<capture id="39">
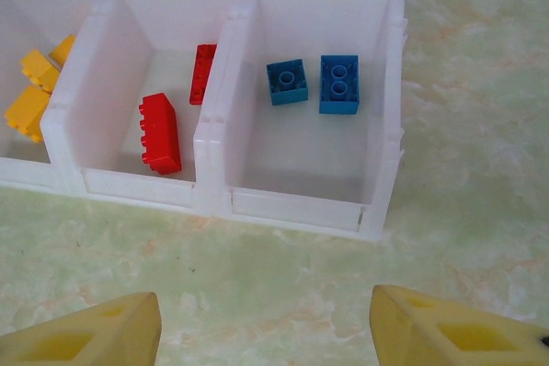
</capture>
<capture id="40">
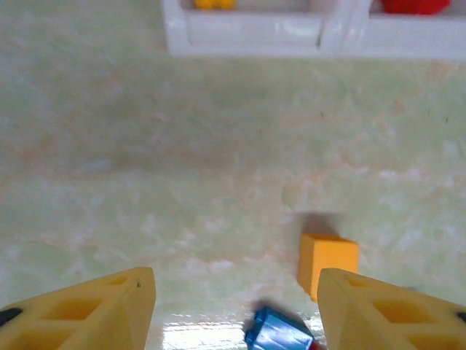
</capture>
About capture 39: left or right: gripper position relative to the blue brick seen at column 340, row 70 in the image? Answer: left
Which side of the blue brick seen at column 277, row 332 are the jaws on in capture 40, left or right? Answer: left
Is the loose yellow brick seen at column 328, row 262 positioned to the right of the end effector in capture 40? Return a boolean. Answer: true
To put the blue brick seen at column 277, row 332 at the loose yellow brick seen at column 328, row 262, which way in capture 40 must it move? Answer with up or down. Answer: up
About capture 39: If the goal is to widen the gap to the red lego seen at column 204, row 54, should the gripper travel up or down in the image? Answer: down
